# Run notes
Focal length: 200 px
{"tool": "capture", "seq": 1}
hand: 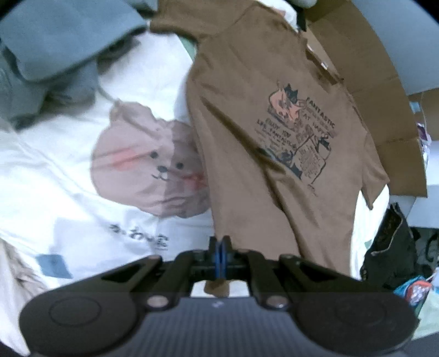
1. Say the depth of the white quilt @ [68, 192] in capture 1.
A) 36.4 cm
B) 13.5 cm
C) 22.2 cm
C
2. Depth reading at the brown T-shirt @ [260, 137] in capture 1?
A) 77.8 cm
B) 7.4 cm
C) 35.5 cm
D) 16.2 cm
C
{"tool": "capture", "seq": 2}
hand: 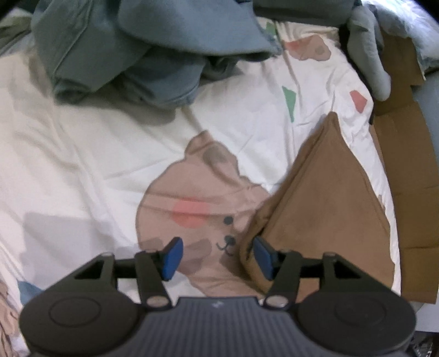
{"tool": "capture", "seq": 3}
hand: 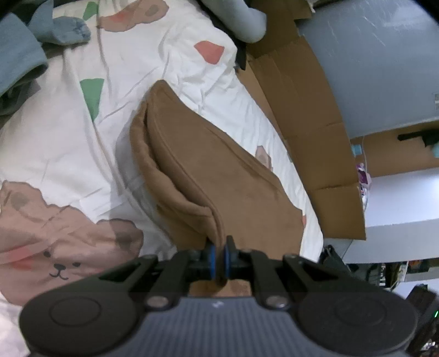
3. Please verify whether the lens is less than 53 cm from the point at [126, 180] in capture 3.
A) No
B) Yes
B
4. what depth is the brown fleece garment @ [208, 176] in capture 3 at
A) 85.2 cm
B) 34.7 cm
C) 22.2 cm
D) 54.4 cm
B
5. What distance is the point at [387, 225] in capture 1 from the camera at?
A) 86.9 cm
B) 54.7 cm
B
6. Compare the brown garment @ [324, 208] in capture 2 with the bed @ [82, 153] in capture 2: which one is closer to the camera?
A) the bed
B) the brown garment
A
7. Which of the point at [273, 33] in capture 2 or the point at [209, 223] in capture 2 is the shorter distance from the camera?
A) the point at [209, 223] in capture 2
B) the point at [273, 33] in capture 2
A
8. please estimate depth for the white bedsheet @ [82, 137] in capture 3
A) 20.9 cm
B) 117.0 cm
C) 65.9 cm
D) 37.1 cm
A
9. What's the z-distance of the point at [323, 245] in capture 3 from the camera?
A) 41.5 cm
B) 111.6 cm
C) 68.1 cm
C
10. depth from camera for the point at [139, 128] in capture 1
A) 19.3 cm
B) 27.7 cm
B
